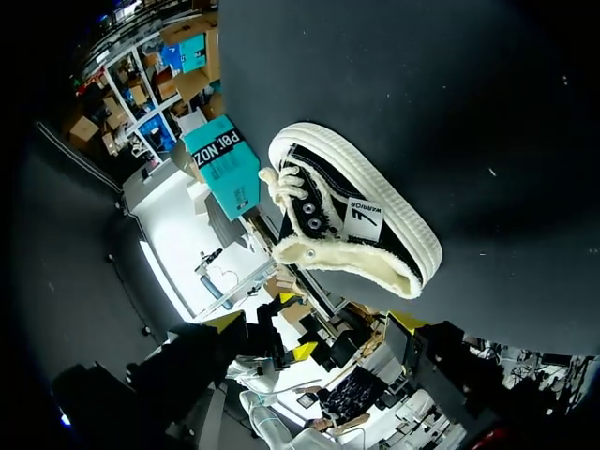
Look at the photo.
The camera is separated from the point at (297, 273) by 146.6cm.
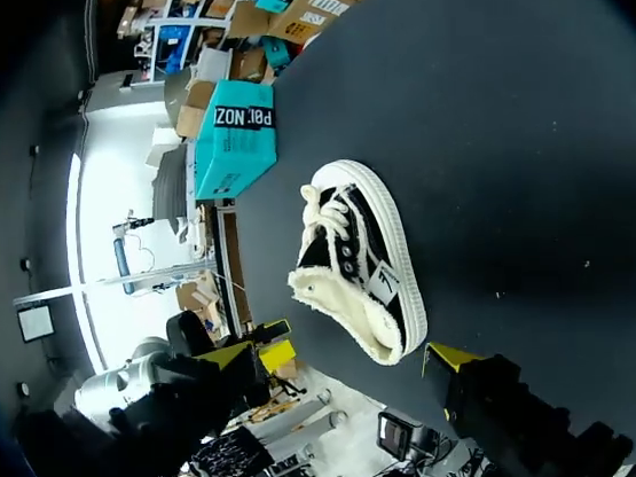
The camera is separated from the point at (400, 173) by 26.6cm.
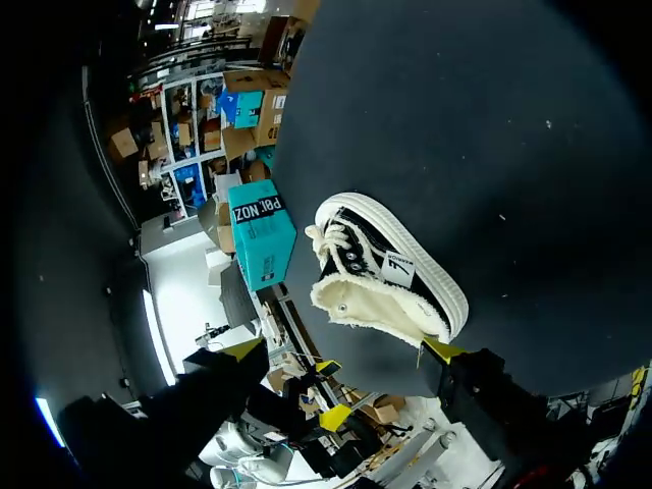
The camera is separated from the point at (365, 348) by 44.1cm.
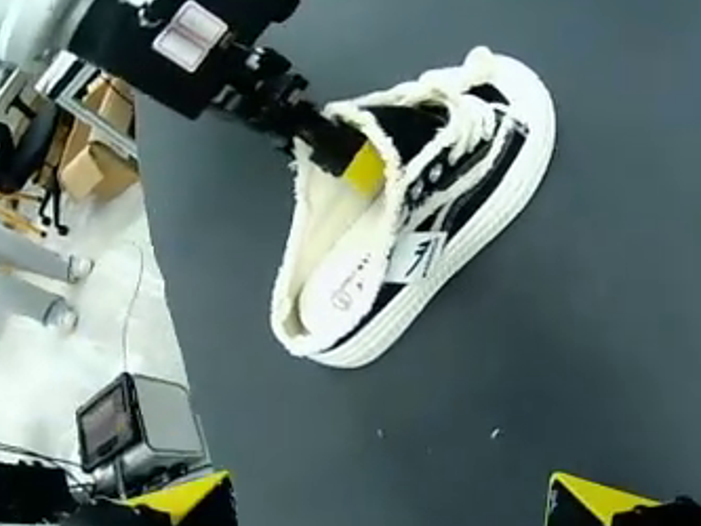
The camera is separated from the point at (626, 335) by 23.3cm.
